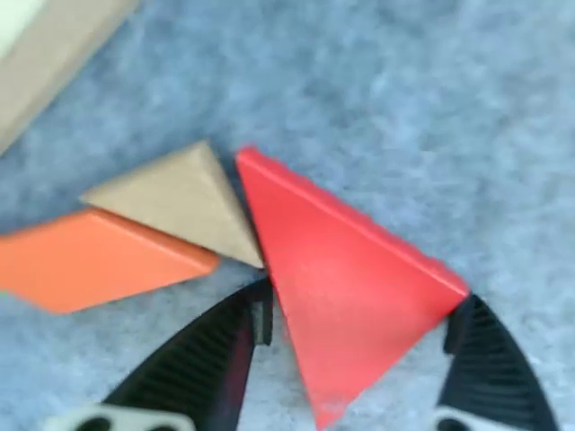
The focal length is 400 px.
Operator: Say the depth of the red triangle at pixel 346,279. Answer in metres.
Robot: Looks like 0.103 metres.
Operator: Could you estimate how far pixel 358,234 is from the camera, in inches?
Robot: Somewhere near 3.8 inches.
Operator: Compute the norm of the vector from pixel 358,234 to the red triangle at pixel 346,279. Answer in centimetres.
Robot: Looks like 1.4 centimetres.
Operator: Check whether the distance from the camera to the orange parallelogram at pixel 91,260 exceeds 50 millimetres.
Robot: Yep.
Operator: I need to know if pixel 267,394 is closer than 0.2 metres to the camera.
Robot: Yep.
